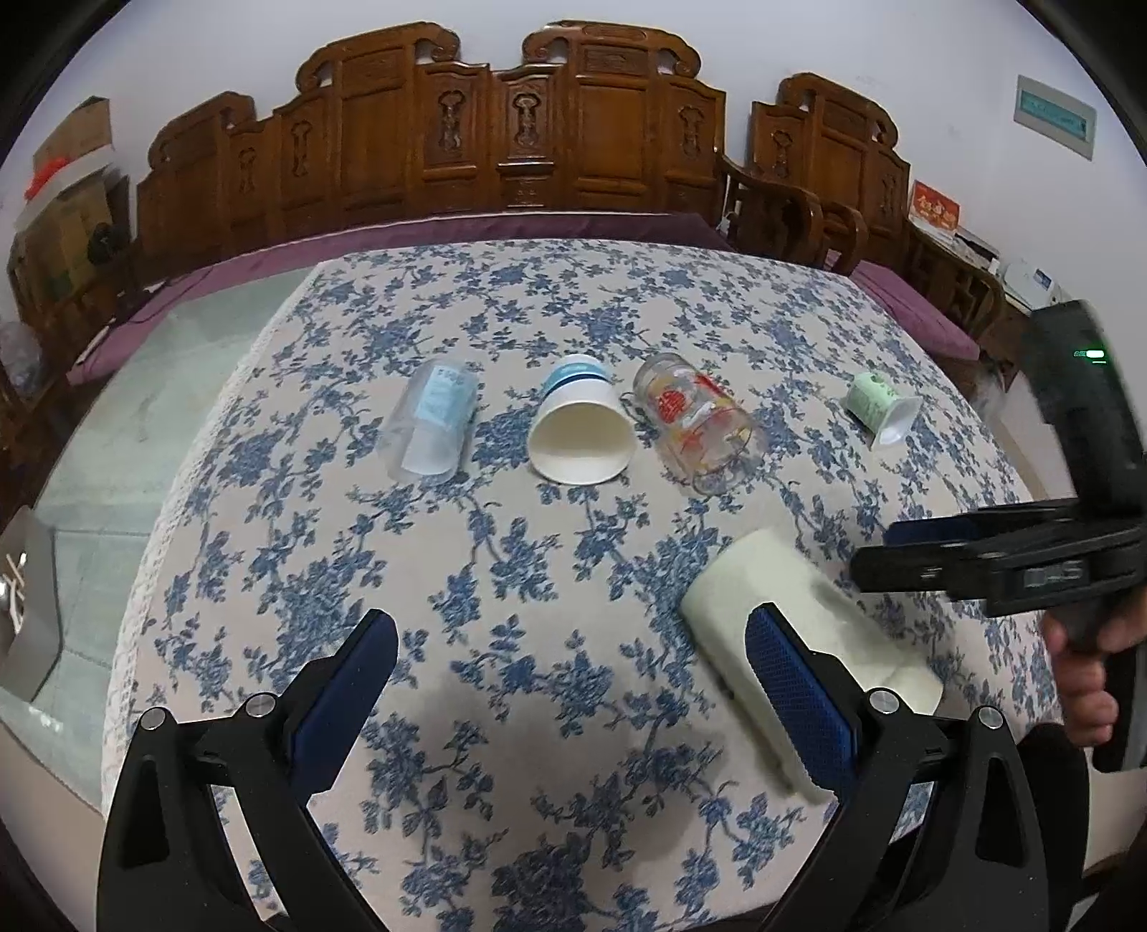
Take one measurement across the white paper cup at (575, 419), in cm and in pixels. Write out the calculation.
Physical span ≈ 6.6 cm
Edges: (538, 408), (635, 437)
Span in pixels = √((635 - 538)² + (437 - 408)²) = 101 px
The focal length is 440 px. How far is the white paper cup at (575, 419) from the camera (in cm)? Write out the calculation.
Distance = focal length × physical span / span in pixels = 440 × 6.6 / 101 = 28.8 cm
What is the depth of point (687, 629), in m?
0.248
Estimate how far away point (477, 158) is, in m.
0.993
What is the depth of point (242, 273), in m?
0.869
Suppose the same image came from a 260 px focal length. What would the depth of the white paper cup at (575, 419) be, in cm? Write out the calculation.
Distance = focal length × physical span / span in pixels = 260 × 6.6 / 101 = 17.0 cm
